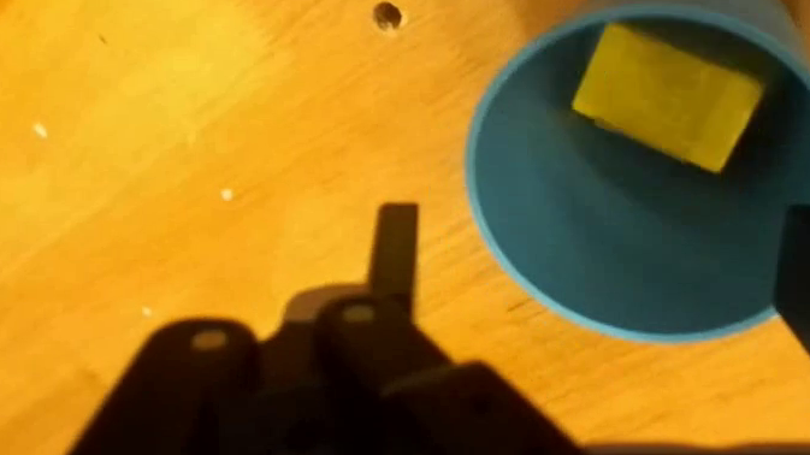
Question: To tow the blue cup toward the nearer side edge of the picture, do you pull it left?
Answer: no

Question: Would the blue cup sit on the right once the photo is rotated through 180 degrees?
Answer: no

Question: If the yellow block seen at [669, 96] were pushed sideways toward the image's middle, would it go left or right?
Answer: left

Question: A puck slides from the yellow block seen at [669, 96] horizontally toward the right border of the image. Will it go over the image's central vertical line?
Answer: no

